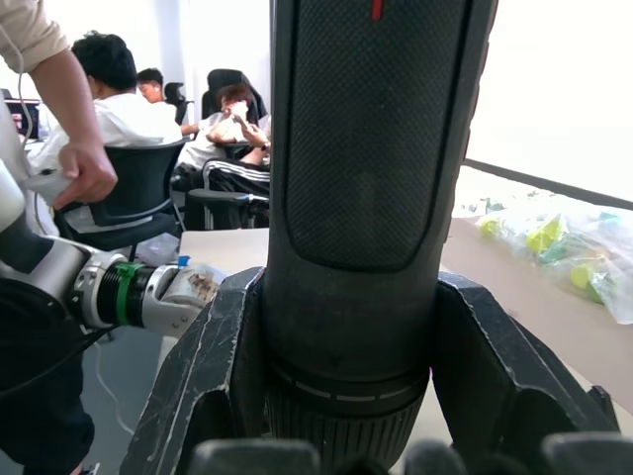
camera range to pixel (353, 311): 68 mm
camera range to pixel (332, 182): 60 mm
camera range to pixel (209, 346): 64 mm
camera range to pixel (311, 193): 62 mm
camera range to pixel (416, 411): 84 mm
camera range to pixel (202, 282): 299 mm
